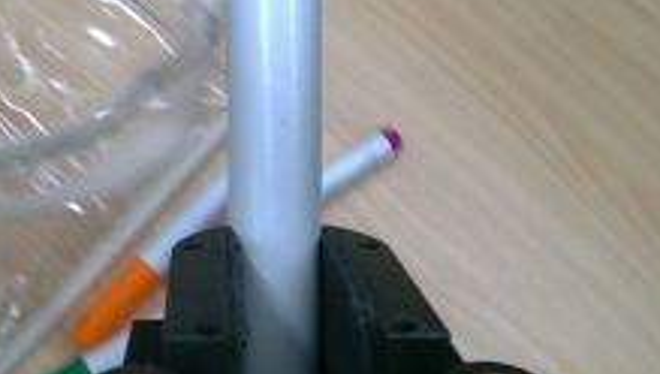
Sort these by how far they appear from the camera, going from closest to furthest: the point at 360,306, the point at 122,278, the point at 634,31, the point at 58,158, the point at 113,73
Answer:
the point at 360,306 < the point at 122,278 < the point at 58,158 < the point at 113,73 < the point at 634,31

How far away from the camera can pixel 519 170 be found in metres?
0.371

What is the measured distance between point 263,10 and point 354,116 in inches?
10.17

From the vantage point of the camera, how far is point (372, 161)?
0.340 m

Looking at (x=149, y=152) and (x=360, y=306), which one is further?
(x=149, y=152)

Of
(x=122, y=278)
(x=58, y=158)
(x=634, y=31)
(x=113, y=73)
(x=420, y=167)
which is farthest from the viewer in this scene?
(x=634, y=31)

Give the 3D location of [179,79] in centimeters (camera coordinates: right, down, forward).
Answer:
(-8.0, -5.6, 34.2)

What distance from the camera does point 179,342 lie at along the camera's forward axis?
7.3cm

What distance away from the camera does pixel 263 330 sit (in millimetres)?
101

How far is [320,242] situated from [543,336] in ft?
0.862

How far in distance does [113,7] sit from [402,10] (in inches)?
6.37

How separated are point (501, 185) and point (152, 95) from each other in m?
0.189

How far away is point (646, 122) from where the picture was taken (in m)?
0.400

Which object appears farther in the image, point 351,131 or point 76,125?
point 351,131

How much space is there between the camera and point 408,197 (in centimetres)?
35.0

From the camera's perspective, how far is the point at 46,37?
13.08 inches

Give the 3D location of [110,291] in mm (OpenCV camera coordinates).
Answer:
(-99, 47, 283)

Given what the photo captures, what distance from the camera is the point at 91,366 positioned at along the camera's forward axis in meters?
0.269

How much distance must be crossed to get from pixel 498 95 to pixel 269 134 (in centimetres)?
30.3

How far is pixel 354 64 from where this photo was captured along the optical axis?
0.370 meters

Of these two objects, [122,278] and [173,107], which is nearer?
[122,278]

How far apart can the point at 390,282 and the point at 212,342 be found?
0.027 m

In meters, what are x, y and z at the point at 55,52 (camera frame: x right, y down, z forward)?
(-0.143, -0.071, 0.330)
